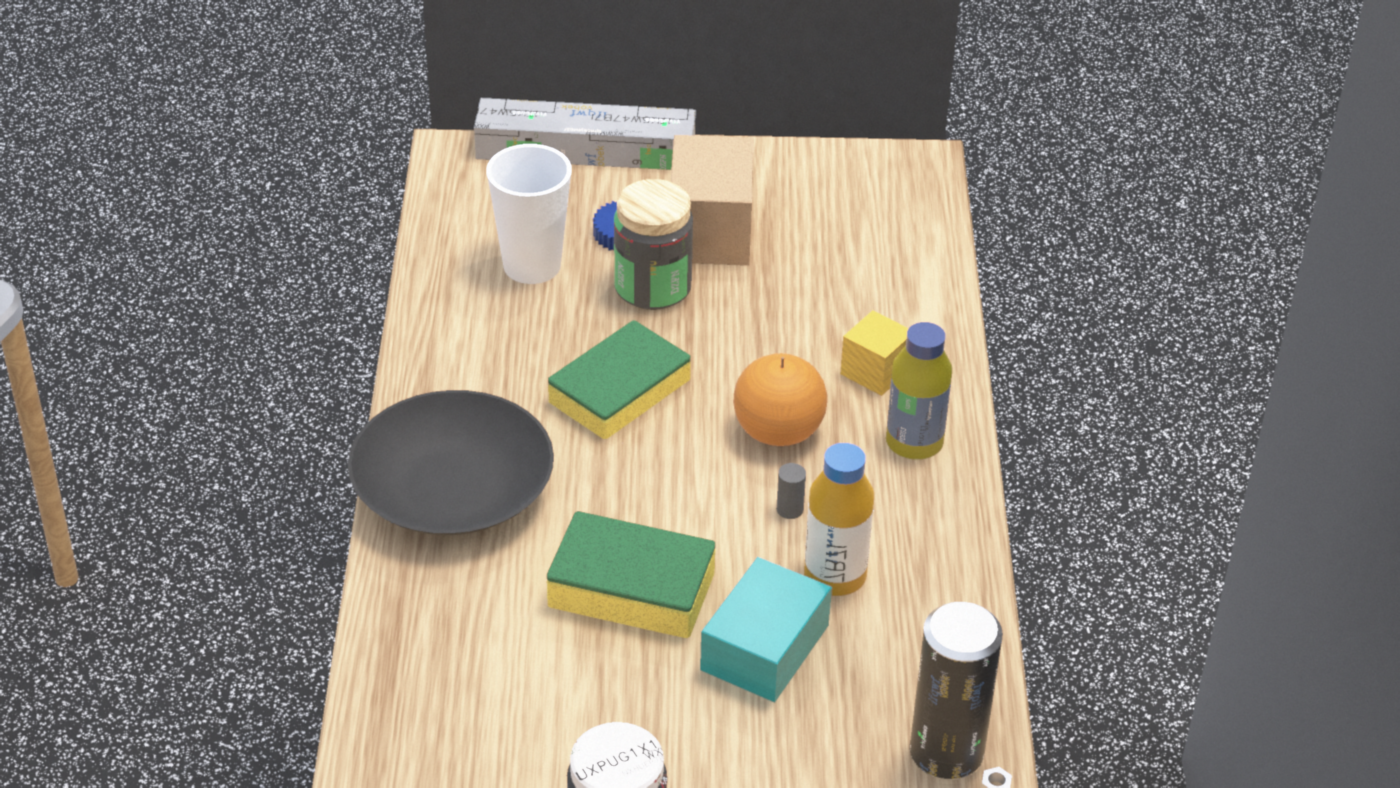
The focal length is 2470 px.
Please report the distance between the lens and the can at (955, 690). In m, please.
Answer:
1.67
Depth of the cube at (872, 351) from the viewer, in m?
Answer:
2.00
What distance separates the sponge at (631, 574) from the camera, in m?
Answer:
1.83
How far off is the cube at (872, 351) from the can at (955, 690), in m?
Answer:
0.41
